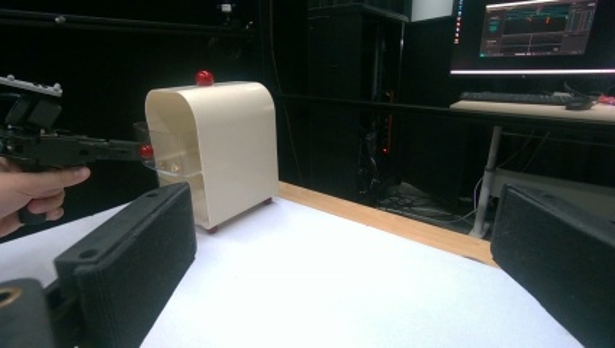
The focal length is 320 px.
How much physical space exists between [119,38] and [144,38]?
0.093 m

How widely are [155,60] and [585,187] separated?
1.947 metres

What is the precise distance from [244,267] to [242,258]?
20 mm

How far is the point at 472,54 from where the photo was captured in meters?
1.487

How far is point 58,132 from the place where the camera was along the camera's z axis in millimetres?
374

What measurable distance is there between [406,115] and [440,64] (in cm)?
101.6

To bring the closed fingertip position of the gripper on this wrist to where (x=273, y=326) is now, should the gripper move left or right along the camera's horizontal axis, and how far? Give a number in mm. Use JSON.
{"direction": "left", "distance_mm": 44}

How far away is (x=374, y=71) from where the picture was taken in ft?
7.000

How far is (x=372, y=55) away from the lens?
6.859ft

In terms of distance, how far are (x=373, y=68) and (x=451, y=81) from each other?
19.84 inches

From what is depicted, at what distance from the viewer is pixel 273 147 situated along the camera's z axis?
543 mm

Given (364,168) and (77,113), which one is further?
(364,168)

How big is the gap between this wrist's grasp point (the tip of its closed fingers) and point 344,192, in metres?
1.779

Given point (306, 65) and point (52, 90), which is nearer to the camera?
point (52, 90)

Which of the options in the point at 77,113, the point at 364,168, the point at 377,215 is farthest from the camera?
the point at 364,168

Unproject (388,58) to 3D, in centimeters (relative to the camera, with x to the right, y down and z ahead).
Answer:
(54.5, -78.6, 214.8)

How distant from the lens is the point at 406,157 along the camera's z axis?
2294 mm

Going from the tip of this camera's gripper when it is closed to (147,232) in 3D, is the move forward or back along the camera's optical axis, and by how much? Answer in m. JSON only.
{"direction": "back", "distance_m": 0.043}

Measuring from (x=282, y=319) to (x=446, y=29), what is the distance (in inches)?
80.99

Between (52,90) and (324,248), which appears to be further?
(324,248)

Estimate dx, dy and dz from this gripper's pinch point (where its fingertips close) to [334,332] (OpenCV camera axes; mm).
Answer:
(17, 149, 194)

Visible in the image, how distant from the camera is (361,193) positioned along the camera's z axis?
2056 mm

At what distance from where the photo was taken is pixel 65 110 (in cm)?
108.8

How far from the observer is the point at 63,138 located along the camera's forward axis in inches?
13.74

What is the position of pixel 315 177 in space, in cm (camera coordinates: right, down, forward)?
(4.4, 2.4, 192.0)

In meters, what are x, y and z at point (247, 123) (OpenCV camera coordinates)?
(-0.093, -0.076, 0.481)

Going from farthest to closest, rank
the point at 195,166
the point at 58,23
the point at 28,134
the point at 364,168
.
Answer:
the point at 364,168, the point at 58,23, the point at 195,166, the point at 28,134
